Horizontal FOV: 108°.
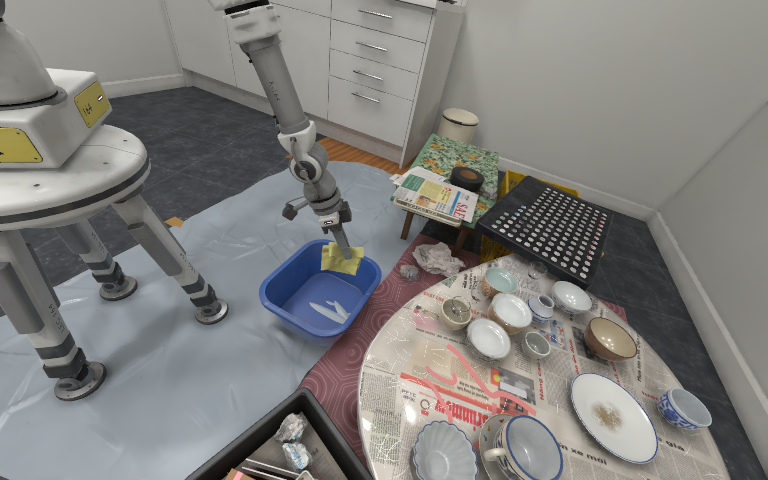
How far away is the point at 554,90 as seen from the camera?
1.82 metres

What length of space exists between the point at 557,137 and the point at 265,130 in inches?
82.15

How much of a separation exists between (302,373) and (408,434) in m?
0.44

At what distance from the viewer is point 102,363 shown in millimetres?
787

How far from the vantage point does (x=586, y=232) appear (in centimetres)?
106.4

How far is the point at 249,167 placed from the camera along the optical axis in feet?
5.46

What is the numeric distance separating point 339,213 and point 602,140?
6.819 feet

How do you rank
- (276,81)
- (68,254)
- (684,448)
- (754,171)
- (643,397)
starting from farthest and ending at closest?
(754,171), (68,254), (643,397), (684,448), (276,81)

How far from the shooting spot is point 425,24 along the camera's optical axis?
145.1 cm

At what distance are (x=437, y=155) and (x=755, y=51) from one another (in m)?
1.66

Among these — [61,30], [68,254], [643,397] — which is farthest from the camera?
[61,30]

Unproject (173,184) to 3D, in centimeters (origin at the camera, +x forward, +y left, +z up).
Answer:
(142.8, 107.0, 28.2)

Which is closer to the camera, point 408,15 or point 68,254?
point 68,254

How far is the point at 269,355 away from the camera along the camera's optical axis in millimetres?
876

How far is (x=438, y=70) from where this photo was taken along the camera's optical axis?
181.3 centimetres

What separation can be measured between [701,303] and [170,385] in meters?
2.14

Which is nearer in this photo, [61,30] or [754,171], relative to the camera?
[754,171]

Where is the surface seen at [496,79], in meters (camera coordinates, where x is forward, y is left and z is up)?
(1.930, -0.773, 1.102)

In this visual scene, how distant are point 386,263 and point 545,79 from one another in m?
1.64

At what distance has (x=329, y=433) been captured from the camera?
2.060ft

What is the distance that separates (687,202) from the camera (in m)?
1.70

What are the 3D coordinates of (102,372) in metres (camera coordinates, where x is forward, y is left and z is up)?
(0.753, 0.754, -0.355)

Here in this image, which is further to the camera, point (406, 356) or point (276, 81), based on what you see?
point (406, 356)
